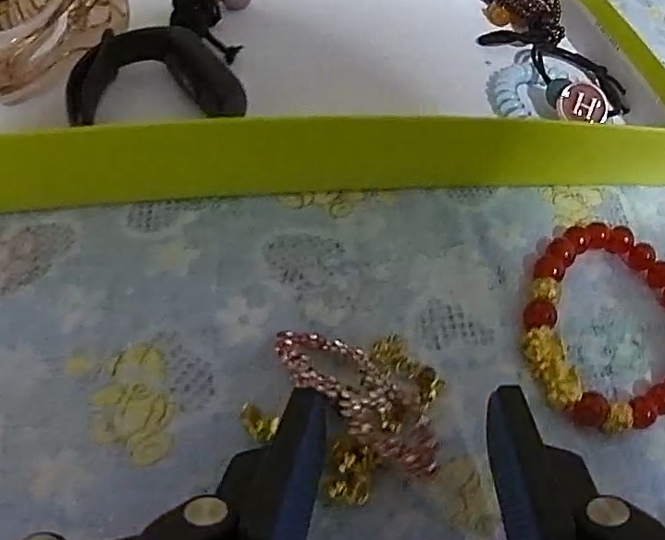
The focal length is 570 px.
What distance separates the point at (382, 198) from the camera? 0.178 m
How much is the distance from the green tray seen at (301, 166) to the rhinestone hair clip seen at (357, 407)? 0.071 m
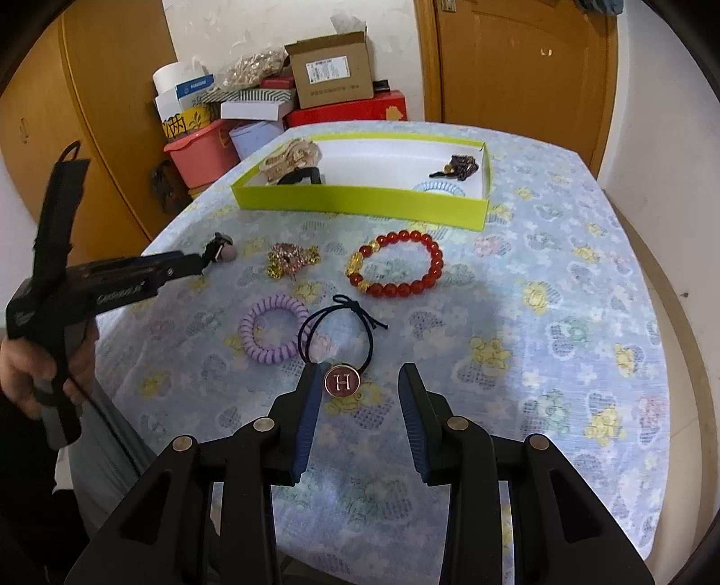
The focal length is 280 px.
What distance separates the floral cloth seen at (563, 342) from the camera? 0.147 m
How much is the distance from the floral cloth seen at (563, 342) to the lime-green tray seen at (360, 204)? 0.203 m
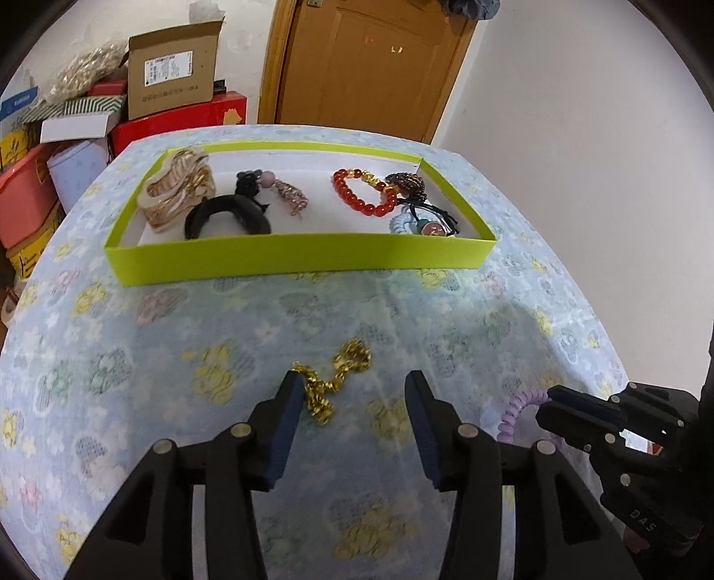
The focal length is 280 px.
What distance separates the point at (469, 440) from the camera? 0.070 m
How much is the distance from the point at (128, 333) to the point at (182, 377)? 0.047 m
